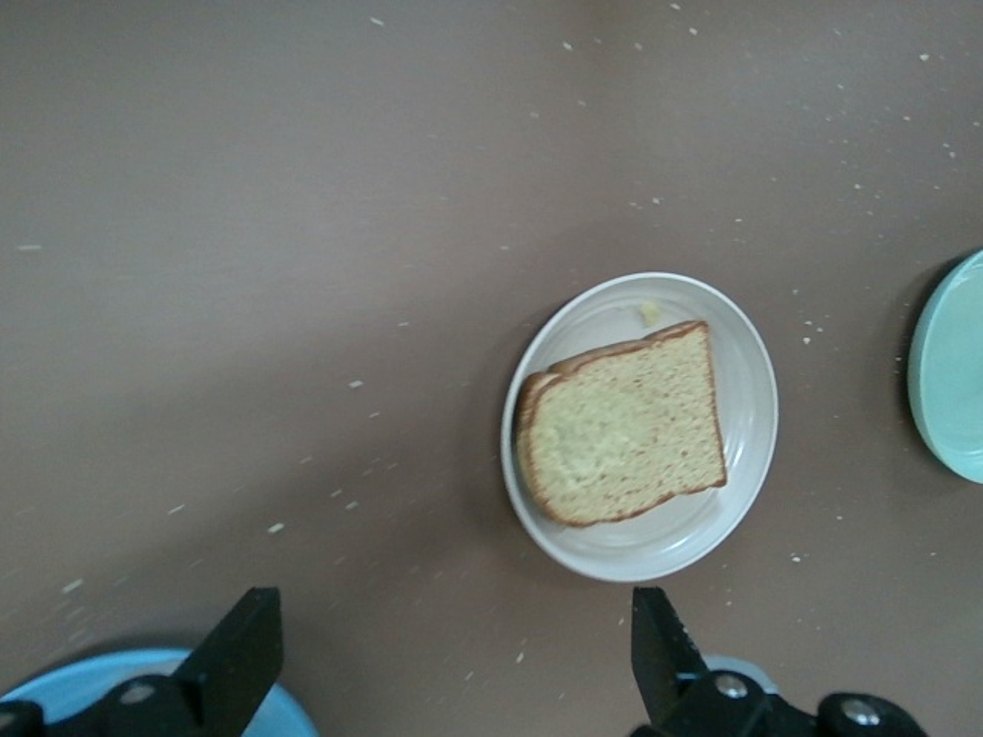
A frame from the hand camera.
(1) Tell me how much farther the gripper must advance to line up with the slice. Answer in centimeters.
Solution: 21.2 centimeters.
(2) In the left-right direction, how far is the slice from the fingers? Answer in centimeters.
Solution: 8.7 centimeters right.
(3) To aim straight at the slice, how far up or down in the gripper's frame should the gripper travel? Answer in centimeters.
Solution: 1.4 centimeters up.
